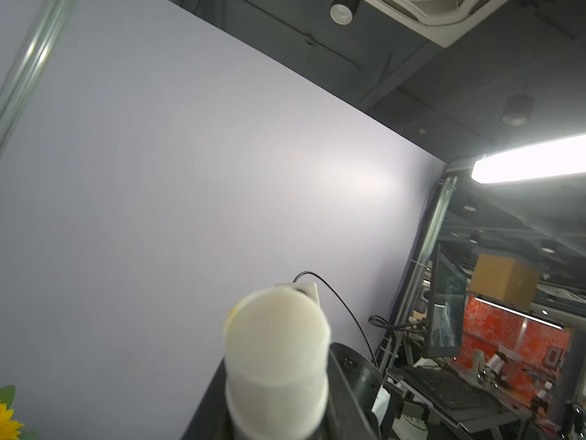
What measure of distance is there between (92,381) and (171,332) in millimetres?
190

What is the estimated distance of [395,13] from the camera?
1.68 metres

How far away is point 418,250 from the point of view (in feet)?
2.51

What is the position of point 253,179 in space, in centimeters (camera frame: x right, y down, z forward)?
(-10.0, -9.6, 67.2)

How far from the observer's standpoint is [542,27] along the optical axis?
2.15 meters

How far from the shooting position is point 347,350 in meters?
0.27

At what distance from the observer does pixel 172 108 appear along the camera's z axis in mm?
623

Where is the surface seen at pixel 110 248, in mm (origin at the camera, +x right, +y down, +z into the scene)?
(-416, 61, 602)

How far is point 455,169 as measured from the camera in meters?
0.74

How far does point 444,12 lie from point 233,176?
170.9 cm

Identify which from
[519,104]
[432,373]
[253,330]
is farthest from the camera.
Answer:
[519,104]

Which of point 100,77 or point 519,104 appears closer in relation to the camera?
point 100,77

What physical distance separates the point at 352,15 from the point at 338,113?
152.9cm

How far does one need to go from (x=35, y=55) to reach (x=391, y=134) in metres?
0.85

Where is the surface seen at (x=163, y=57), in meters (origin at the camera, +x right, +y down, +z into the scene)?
(-0.306, -0.357, 0.614)

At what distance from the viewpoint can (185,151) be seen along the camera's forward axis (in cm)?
63.3

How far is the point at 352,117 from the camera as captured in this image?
723 mm

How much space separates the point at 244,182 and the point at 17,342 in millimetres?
589

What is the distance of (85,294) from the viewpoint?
1.947ft

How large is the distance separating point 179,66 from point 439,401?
3.080 feet

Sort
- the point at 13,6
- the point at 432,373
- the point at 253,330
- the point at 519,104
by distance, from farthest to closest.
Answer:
the point at 519,104, the point at 432,373, the point at 13,6, the point at 253,330

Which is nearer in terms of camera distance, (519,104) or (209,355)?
(209,355)

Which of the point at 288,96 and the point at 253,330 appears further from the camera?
the point at 288,96
